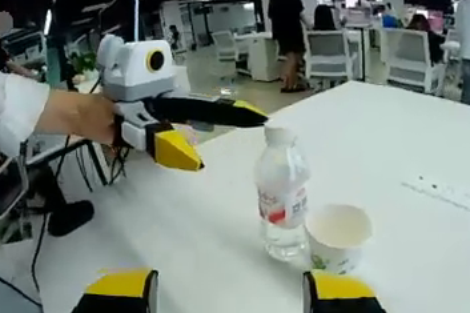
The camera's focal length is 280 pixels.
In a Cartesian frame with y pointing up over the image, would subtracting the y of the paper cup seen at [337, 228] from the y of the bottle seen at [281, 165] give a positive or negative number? positive
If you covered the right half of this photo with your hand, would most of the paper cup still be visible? no
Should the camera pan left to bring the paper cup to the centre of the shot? no
